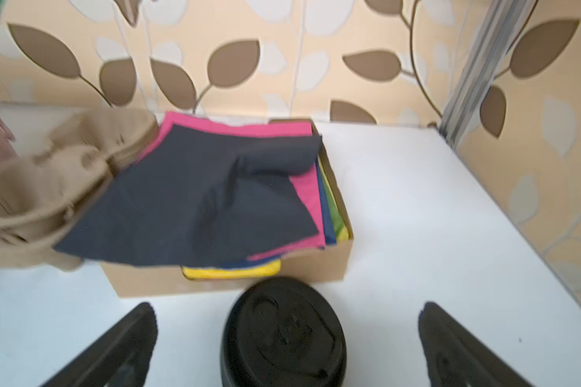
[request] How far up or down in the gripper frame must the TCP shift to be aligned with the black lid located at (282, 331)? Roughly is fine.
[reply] down 9 cm
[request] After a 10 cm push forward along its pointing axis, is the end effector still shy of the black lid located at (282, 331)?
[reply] no
